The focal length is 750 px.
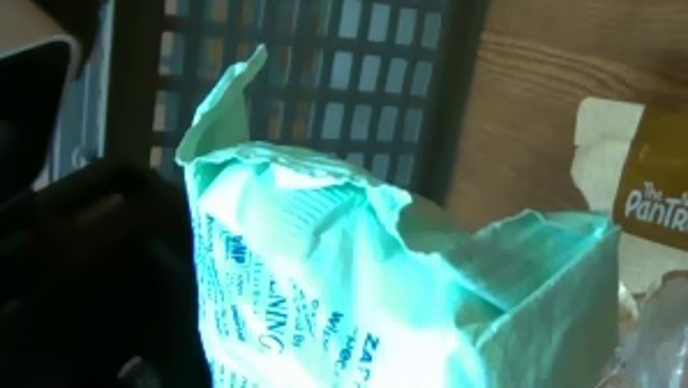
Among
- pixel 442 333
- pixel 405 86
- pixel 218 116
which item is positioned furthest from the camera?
pixel 405 86

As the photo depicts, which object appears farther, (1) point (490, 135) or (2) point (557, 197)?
(1) point (490, 135)

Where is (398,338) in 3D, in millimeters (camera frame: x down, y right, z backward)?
(15, 6, -79)

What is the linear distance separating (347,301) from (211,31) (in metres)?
0.408

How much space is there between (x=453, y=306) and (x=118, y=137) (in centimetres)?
41.6

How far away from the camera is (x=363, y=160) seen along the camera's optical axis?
56.3cm

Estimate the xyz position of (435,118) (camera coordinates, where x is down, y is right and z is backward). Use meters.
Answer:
(-0.059, 0.072, -0.584)

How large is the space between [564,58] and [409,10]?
0.386ft

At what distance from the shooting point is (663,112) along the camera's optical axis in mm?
361

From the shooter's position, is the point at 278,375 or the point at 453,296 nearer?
the point at 453,296

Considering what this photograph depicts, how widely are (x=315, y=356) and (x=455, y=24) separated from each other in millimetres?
493

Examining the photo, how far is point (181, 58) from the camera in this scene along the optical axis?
0.473 meters

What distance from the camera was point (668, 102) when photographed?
405mm

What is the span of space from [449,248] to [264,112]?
0.437 metres

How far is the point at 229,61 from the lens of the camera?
0.489m

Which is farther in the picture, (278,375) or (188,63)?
(188,63)

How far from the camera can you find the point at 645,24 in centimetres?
42.4

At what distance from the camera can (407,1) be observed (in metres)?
0.533

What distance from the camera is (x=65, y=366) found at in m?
0.173

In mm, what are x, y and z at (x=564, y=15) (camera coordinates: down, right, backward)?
(-121, 149, -491)

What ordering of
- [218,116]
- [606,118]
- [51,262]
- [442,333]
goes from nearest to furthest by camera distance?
1. [442,333]
2. [218,116]
3. [51,262]
4. [606,118]

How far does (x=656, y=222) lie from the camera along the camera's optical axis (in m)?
0.346
